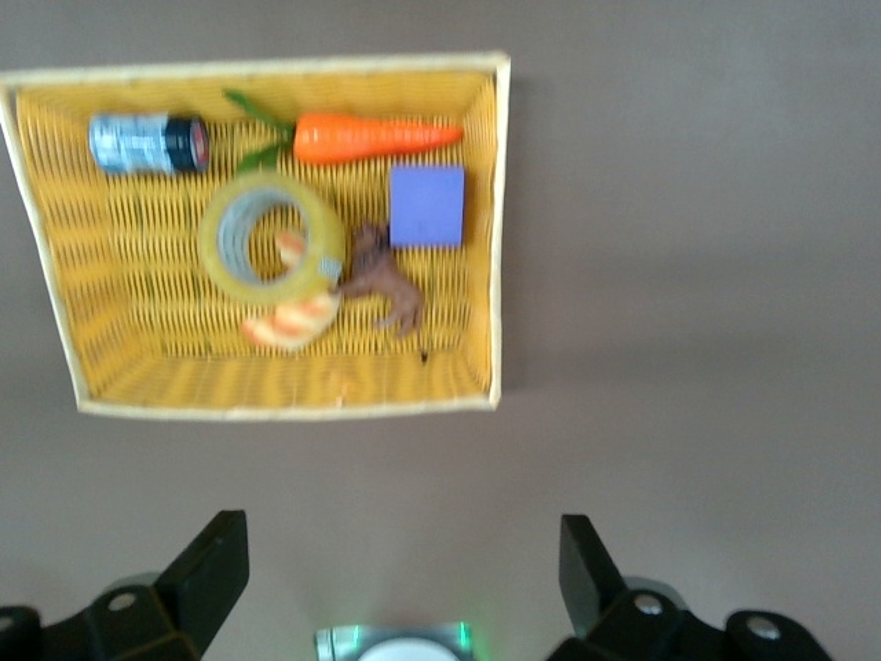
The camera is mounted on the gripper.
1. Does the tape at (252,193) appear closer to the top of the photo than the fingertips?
yes
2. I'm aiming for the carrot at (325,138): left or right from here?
left
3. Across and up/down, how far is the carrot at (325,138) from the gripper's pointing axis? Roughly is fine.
left 85 mm / up 187 mm
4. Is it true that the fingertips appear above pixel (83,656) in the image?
yes
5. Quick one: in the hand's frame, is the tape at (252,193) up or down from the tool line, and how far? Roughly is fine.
up 142 mm
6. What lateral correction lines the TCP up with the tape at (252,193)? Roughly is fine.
left 146 mm
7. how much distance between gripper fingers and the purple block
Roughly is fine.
around 319 mm
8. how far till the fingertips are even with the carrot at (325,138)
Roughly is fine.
around 302 mm
